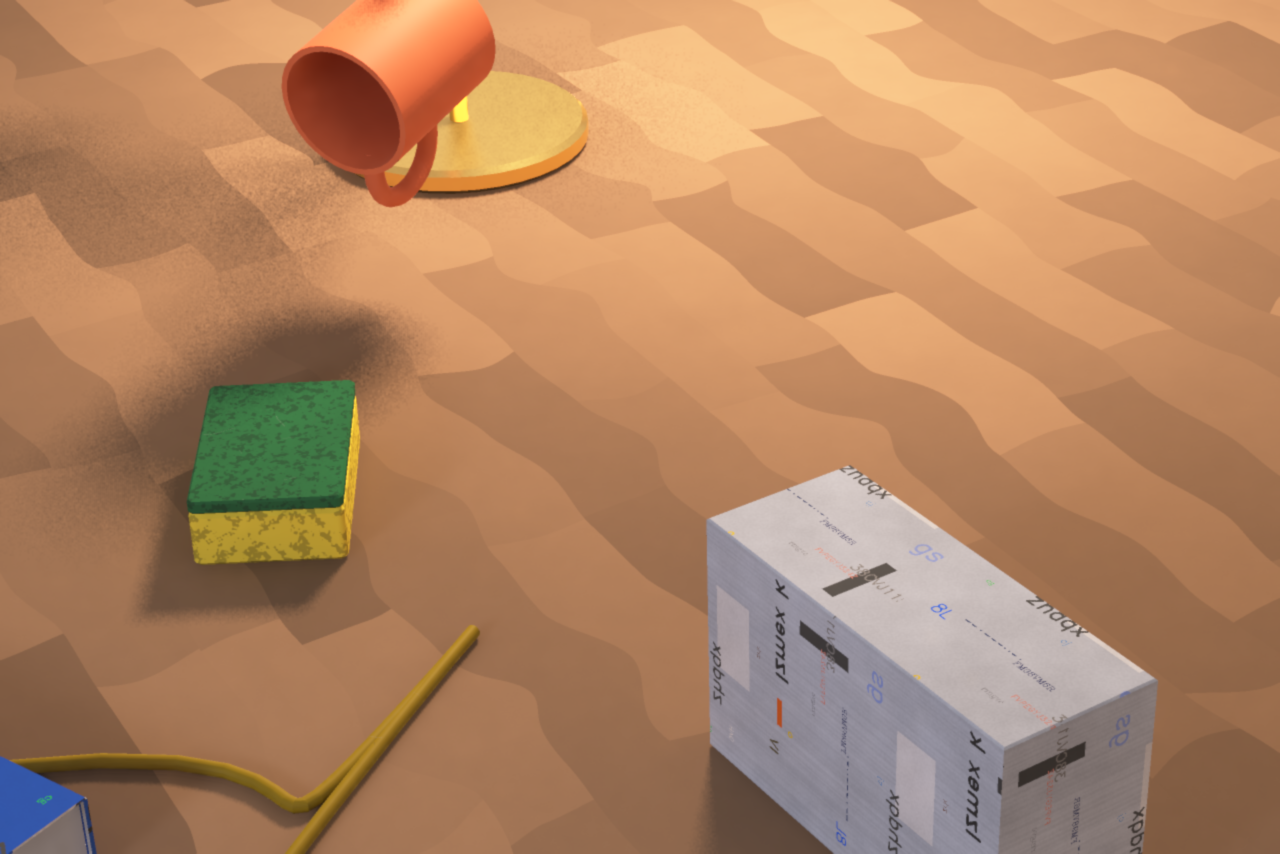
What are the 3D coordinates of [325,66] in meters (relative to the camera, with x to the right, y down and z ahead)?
(-0.152, -0.174, 1.246)

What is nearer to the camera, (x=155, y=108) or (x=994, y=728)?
(x=994, y=728)

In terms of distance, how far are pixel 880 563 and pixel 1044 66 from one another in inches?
27.87

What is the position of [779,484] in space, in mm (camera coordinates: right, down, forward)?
(61, 25, 1136)

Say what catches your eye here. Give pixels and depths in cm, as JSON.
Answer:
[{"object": "box", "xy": [914, 686], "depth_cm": 83.8}]

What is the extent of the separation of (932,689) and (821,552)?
0.087 m

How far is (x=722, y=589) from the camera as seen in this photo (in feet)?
3.053

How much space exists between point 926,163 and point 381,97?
0.323m

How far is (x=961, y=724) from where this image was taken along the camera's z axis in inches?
32.33

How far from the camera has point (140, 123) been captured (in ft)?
4.915

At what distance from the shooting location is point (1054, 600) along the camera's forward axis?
1053mm

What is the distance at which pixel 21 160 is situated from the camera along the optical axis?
1.458m

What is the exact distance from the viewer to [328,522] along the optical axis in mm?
1083

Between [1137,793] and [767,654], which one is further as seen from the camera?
[767,654]

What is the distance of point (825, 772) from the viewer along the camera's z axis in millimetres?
906

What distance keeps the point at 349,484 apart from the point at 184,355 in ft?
0.595

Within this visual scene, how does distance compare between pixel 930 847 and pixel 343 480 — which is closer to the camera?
pixel 930 847

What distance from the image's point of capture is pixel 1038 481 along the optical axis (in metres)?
1.133
